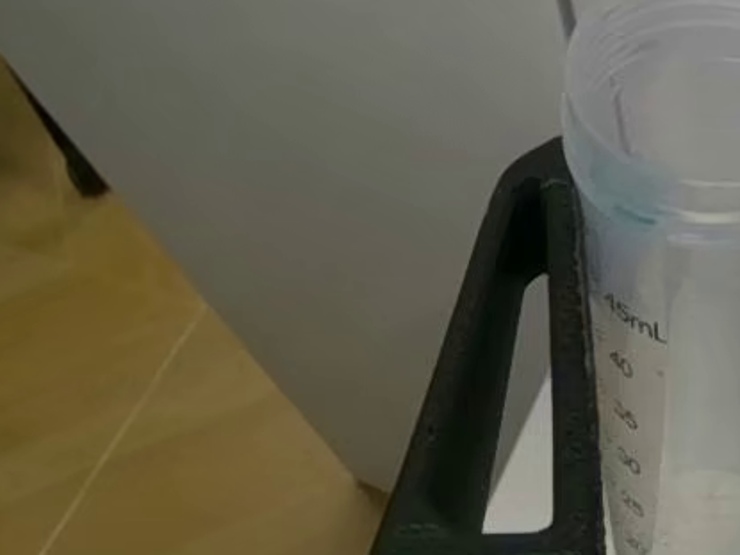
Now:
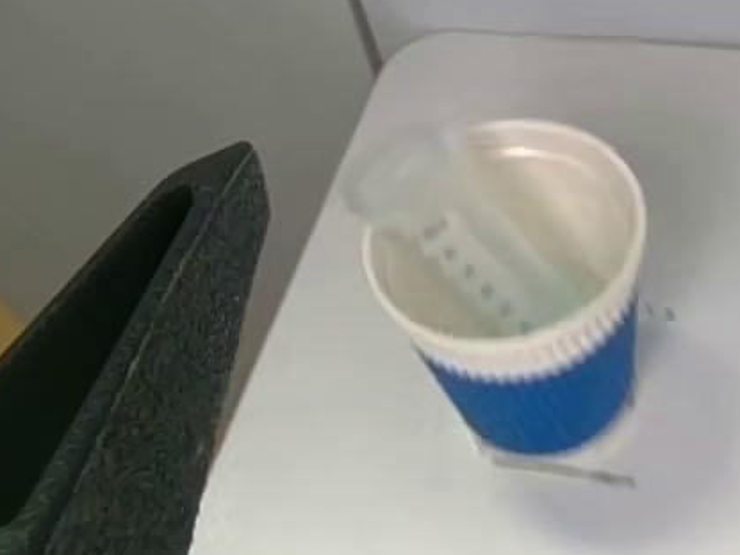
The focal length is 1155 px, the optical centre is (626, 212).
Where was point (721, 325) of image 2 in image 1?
out of view
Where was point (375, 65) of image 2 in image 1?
hidden
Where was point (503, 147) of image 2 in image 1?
out of view
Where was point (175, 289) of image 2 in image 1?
on the gripper
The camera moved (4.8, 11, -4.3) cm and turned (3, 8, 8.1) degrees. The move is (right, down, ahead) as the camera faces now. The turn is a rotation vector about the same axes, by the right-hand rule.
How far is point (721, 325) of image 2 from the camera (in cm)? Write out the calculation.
In image 1: out of view, so can't triangulate
Depth by eye ≈ 41.5 cm
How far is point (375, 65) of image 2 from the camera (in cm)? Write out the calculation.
In image 1: hidden, so can't triangulate
Depth by eye ≈ 55.1 cm
